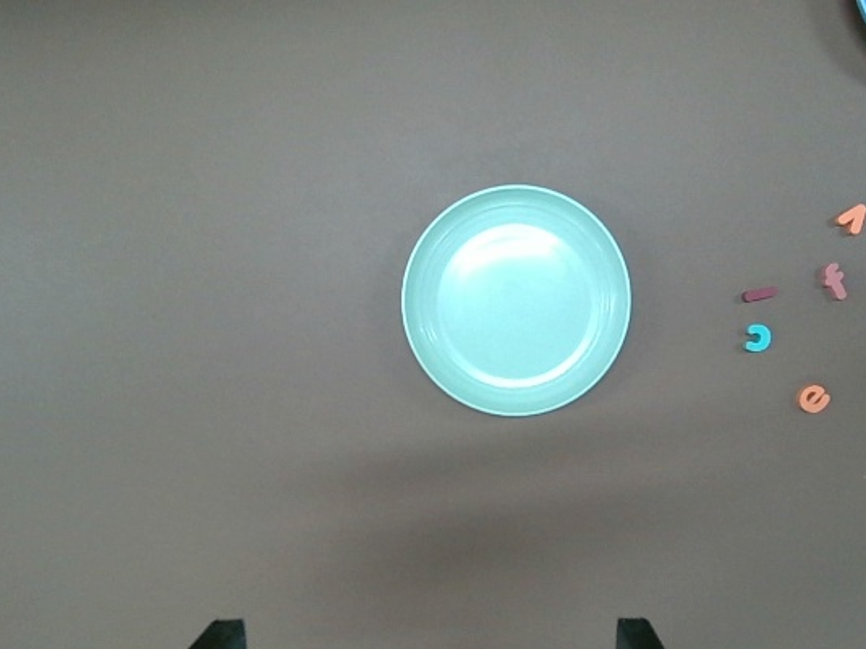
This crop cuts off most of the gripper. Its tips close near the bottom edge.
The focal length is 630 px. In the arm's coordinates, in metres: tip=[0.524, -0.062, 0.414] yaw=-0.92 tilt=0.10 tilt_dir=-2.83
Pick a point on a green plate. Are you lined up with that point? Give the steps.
Green plate: at (517, 282)
Where the gripper would land: (476, 384)
Error right in the picture ≈ 0.038 m
Error up in the picture ≈ 0.089 m
Picture right, in the arm's axes = (cos(yaw), sin(yaw)) = (cos(-0.92), sin(-0.92)) = (0.606, -0.796)
Picture up, in the arm's axes = (-sin(yaw), cos(yaw)) = (0.796, 0.606)
Move = error right × picture right + error up × picture up = 0.038 × (0.606, -0.796) + 0.089 × (0.796, 0.606) = (0.094, 0.024) m
New position = tip + move = (0.524, -0.062) + (0.094, 0.024) = (0.618, -0.038) m
Length of the move = √(0.094² + 0.024²) = 0.097 m
Lined up (within 0.02 m)? 0.097 ≥ 0.02, so no
